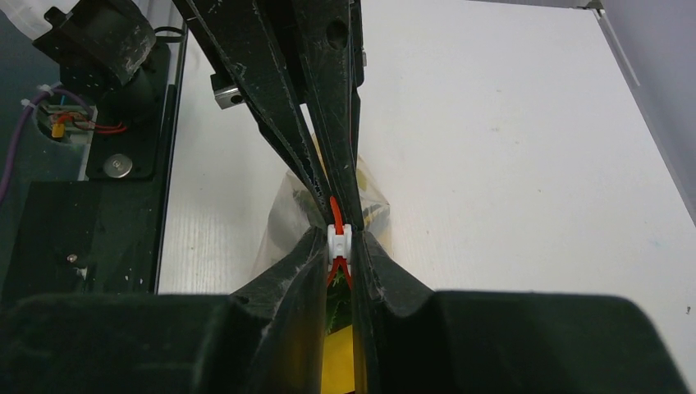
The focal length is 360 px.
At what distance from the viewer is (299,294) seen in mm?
79

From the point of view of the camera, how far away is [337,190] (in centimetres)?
14.1

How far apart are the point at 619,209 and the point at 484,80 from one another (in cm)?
26.3

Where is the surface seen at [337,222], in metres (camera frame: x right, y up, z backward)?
(-0.003, -0.011, -0.141)

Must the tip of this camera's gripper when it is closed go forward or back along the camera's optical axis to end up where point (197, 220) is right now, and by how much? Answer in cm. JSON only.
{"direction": "forward", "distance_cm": 24.7}

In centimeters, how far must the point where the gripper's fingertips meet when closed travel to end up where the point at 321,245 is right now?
2.8

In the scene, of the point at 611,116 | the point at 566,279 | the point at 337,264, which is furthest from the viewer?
the point at 611,116

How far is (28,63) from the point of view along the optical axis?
0.44 metres

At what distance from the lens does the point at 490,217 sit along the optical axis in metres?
0.45

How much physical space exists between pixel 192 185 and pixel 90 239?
11.6 cm

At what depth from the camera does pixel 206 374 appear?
0.096ft

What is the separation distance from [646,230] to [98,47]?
2.203 ft

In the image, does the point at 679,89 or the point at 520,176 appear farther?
the point at 679,89

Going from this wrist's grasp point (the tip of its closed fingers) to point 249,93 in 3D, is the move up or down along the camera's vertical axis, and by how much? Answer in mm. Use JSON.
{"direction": "up", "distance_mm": 55}

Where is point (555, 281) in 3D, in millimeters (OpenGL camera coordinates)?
(256, -105, -428)

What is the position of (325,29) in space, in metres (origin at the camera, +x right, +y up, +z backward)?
(-0.007, 0.057, -0.122)

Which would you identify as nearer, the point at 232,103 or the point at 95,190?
the point at 232,103

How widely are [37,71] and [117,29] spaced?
21.4cm

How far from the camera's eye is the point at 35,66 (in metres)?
0.44

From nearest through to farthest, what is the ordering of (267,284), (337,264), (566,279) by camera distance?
(267,284), (337,264), (566,279)

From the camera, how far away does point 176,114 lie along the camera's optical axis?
0.45 m

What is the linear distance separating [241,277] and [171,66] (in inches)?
11.95

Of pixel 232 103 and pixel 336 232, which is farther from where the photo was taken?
pixel 232 103

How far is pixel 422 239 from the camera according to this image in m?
0.42

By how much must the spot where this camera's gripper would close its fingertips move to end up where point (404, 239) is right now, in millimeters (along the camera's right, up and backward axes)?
(73, -34, -273)

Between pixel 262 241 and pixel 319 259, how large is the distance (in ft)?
0.98

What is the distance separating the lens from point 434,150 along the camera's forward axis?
478 mm
